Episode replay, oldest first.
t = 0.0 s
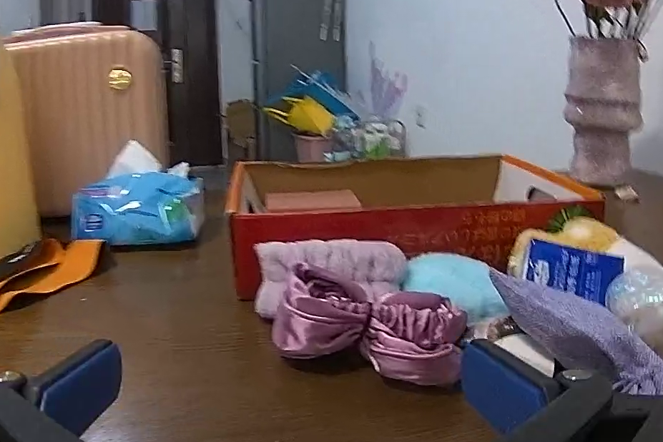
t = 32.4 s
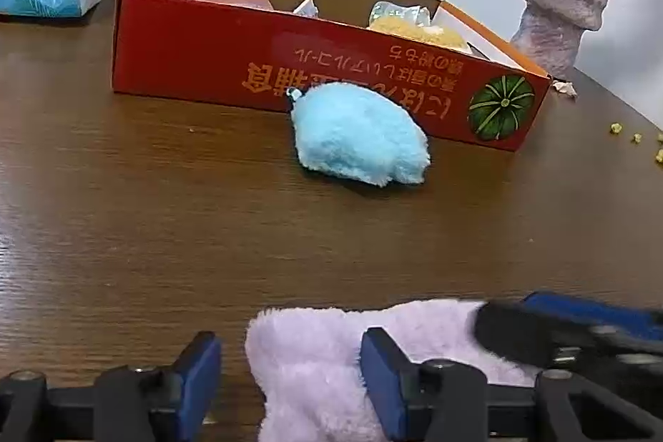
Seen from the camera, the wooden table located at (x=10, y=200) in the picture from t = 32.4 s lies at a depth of 224 millimeters.
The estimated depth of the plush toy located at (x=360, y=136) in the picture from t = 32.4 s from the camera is 292 millimeters.
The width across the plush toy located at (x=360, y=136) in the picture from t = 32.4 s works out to 84 millimeters.
